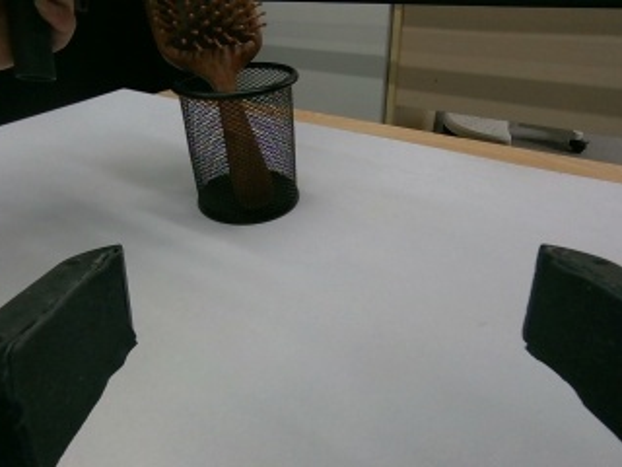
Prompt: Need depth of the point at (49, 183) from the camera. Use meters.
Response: I'd estimate 0.379 m.

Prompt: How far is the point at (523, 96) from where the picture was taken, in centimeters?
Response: 131.3 cm.

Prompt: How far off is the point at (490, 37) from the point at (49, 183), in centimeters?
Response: It comes to 129.8 cm.

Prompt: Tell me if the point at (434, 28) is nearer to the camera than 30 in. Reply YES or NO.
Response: NO

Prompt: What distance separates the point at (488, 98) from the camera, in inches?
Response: Depth: 53.9 in.

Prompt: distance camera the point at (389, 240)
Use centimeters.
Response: That's 30.0 cm.

